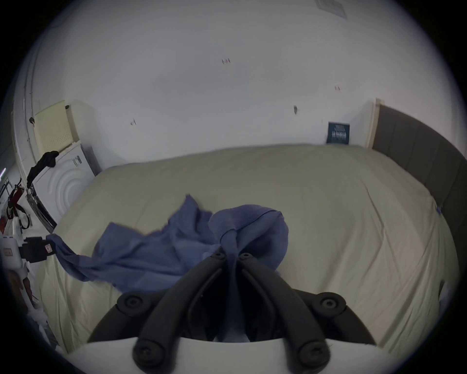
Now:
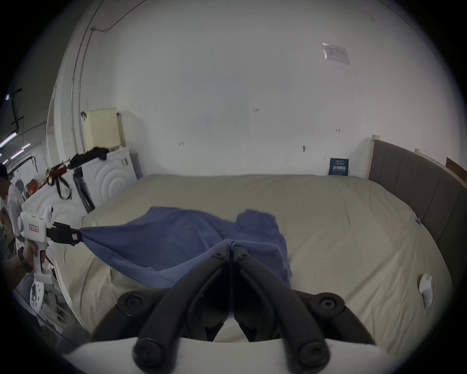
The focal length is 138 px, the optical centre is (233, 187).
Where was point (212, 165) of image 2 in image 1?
[174, 143]
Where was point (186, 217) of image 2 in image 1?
[127, 241]
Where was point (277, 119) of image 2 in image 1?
[256, 72]
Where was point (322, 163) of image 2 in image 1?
[318, 129]
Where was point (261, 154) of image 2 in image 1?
[237, 120]
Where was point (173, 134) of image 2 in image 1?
[122, 113]
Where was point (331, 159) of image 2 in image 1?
[330, 124]
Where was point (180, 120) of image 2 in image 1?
[128, 93]
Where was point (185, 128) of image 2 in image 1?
[135, 102]
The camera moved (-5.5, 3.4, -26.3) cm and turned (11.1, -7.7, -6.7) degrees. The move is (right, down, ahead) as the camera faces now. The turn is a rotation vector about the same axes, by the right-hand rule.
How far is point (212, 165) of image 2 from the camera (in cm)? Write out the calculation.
Match in image 1: (174, 143)
Lens distortion: too large to triangulate
Depth ≈ 110.2 cm
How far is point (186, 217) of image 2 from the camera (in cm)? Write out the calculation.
Match in image 1: (127, 241)
Lens distortion: too large to triangulate
Depth ≈ 52.9 cm
